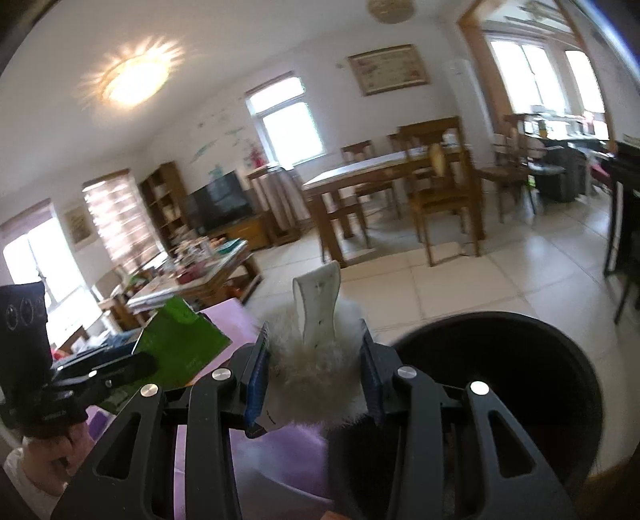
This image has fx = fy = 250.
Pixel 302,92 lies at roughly 2.71 m from the camera.
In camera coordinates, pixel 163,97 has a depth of 2.26 m.
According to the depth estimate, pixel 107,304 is 2.27 m from the camera.
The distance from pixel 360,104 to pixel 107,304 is 4.11 m.
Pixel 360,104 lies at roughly 2.62 m from the camera.
